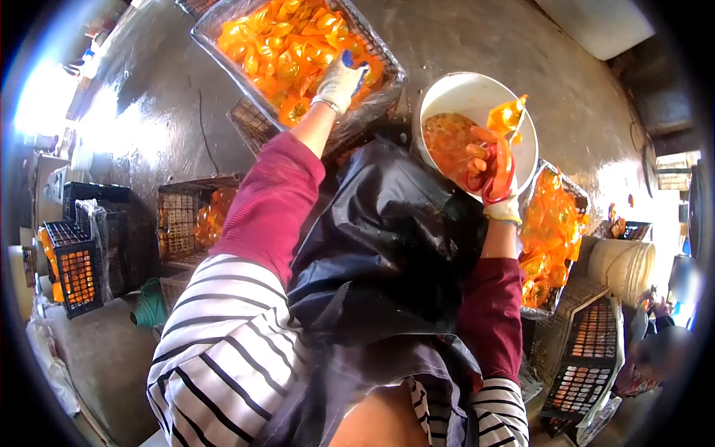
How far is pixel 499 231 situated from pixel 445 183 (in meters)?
0.132

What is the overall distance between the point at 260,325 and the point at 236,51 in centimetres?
54.8

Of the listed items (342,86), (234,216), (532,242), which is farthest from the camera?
(532,242)

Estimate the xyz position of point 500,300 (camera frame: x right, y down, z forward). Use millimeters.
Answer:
(207, 122, 275)

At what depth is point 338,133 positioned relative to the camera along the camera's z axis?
48.2cm

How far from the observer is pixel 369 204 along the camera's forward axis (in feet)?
1.195

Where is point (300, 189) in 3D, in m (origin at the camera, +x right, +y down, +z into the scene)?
(-0.073, -0.036, 0.282)

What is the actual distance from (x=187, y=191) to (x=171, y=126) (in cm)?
44.7

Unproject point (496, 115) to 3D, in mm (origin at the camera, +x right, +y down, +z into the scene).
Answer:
(222, -165, 295)

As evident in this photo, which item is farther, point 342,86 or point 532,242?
point 532,242

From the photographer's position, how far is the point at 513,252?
309mm

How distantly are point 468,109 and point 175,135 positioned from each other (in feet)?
4.250

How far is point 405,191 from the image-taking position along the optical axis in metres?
0.365

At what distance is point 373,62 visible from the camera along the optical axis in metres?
0.473

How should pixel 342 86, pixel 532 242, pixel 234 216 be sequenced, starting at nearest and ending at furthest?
pixel 234 216
pixel 342 86
pixel 532 242

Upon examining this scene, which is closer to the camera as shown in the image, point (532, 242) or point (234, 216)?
point (234, 216)

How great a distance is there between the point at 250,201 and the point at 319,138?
0.487ft

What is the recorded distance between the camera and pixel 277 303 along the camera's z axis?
0.180m

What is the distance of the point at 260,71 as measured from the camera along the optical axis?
422 mm

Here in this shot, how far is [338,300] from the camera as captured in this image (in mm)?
204

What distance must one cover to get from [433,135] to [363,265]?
1.512 feet

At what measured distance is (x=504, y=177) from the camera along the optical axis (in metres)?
0.311
